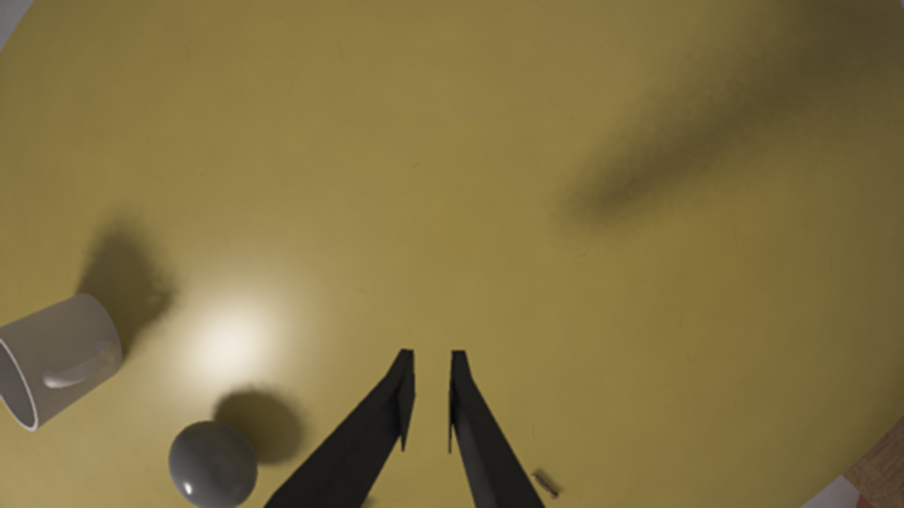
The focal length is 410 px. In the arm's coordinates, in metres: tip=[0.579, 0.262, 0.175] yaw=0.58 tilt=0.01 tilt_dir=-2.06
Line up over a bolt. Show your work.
Bolt: pixel (545, 486)
Going straight down, the gripper lands at: (445, 299)
Offset right in the picture ≈ 0.070 m
Offset up in the picture ≈ -0.138 m
Picture right, in the arm's axes = (cos(yaw), sin(yaw)) = (cos(0.58), sin(0.58)) = (0.836, 0.548)
Picture up, in the arm's axes = (-sin(yaw), cos(yaw)) = (-0.548, 0.836)
Move = offset right · picture right + offset up · picture up = 0.070 · (0.836, 0.548) + (-0.138) · (-0.548, 0.836) = (0.134, -0.077) m
Target = tip + move = (0.579, 0.262) + (0.134, -0.077) = (0.713, 0.185) m
Distance to move = √(0.134² + (-0.077)²) = 0.155 m
Lined up before the move (within 0.02 m)? 0.155 ≥ 0.02, so no
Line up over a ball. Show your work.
Ball: pixel (212, 464)
Going straight down, the gripper lands at: (445, 299)
Offset right in the picture ≈ -0.144 m
Offset up in the picture ≈ -0.101 m
Picture right, in the arm's axes = (cos(yaw), sin(yaw)) = (cos(0.58), sin(0.58)) = (0.836, 0.548)
Picture up, in the arm's axes = (-sin(yaw), cos(yaw)) = (-0.548, 0.836)
Move = offset right · picture right + offset up · picture up = -0.144 · (0.836, 0.548) + (-0.101) · (-0.548, 0.836) = (-0.065, -0.163) m
Target = tip + move = (0.579, 0.262) + (-0.065, -0.163) = (0.514, 0.099) m
Distance to move = √((-0.065)² + (-0.163)²) = 0.175 m
Lined up before the move (within 0.02 m)? 0.175 ≥ 0.02, so no
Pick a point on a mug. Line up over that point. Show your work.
Mug: pixel (55, 350)
Going straight down, the gripper lands at: (445, 299)
Offset right in the picture ≈ -0.267 m
Offset up in the picture ≈ -0.033 m
Picture right, in the arm's axes = (cos(yaw), sin(yaw)) = (cos(0.58), sin(0.58)) = (0.836, 0.548)
Picture up, in the arm's axes = (-sin(yaw), cos(yaw)) = (-0.548, 0.836)
Move = offset right · picture right + offset up · picture up = -0.267 · (0.836, 0.548) + (-0.033) · (-0.548, 0.836) = (-0.205, -0.174) m
Target = tip + move = (0.579, 0.262) + (-0.205, -0.174) = (0.374, 0.088) m
Distance to move = √((-0.205)² + (-0.174)²) = 0.269 m
Lined up before the move (within 0.02 m)? 0.269 ≥ 0.02, so no
